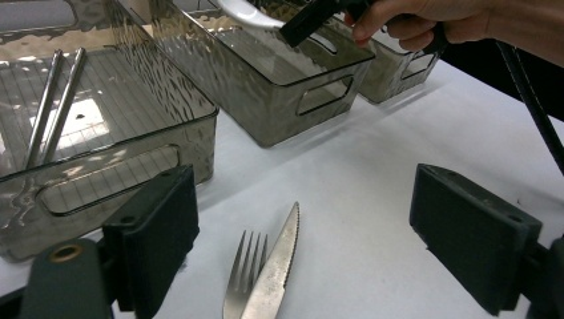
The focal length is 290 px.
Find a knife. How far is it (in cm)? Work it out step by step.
Pixel: (266, 295)
Endpoints: (267, 259), (289, 268)
Apparent size = √((289 - 267)² + (268 - 259)²) = 24 px
Physical size ≈ 1.7 cm
Depth = focal length × physical size / apparent size = 290 × 1.7 / 24 = 20.5 cm
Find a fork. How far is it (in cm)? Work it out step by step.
Pixel: (244, 277)
Endpoints: (232, 273), (256, 280)
Apparent size = √((256 - 232)² + (280 - 273)²) = 25 px
Physical size ≈ 1.8 cm
Depth = focal length × physical size / apparent size = 290 × 1.8 / 25 = 20.9 cm
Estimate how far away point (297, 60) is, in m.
0.419
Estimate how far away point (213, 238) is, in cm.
22.1
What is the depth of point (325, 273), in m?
0.219
